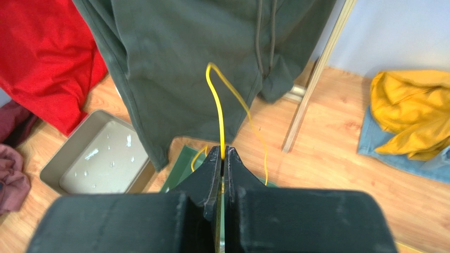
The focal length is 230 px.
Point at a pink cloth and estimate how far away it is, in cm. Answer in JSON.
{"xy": [14, 181], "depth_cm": 48.9}
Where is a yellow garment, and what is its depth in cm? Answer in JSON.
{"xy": [410, 92], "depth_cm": 43.0}
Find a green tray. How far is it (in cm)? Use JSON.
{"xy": [181, 170], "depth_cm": 47.1}
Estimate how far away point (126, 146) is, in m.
0.522
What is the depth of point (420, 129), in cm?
40.0
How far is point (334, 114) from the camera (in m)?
0.517
